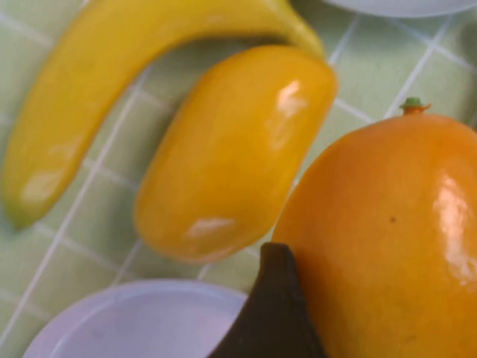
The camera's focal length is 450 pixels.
<question>If someone said the banana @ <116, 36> is to the right of the fruit @ <214, 189> in this photo, would they be right?</question>
<answer>no</answer>
<question>In a horizontally flipped copy of this photo, which side would the banana be on compared with the fruit @ <214, 189>, left or right?</question>
<answer>right</answer>
<question>If the image is revealed gradually from the bottom up, which of the fruit @ <214, 189> or the banana appears last?</question>
<answer>the banana</answer>
